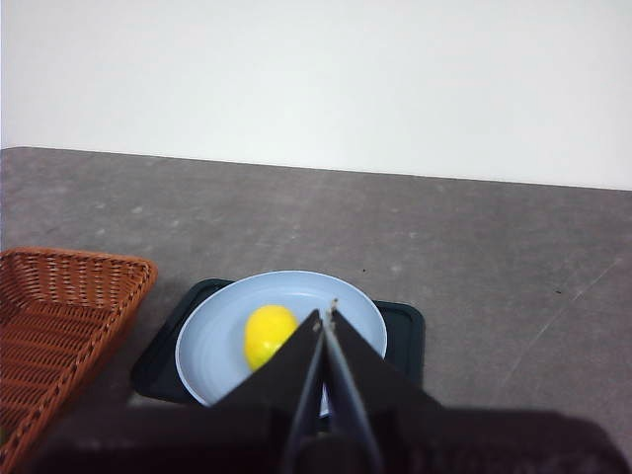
Question: Along the viewing direction, how far away is the spot at (328, 369)? (Unit: cm) Roughly is fine.
Answer: 12 cm.

Question: Which of these two is further from the camera: the spot at (85, 238), the spot at (361, 149)?
Answer: The spot at (361, 149).

Question: how much further back is the spot at (310, 130) compared to the spot at (457, 370)
(Unit: cm) Roughly is fine.
Answer: 36 cm.

Question: what is distance of the spot at (368, 144) to the camera
(Unit: cm) Roughly is fine.
Answer: 78 cm.

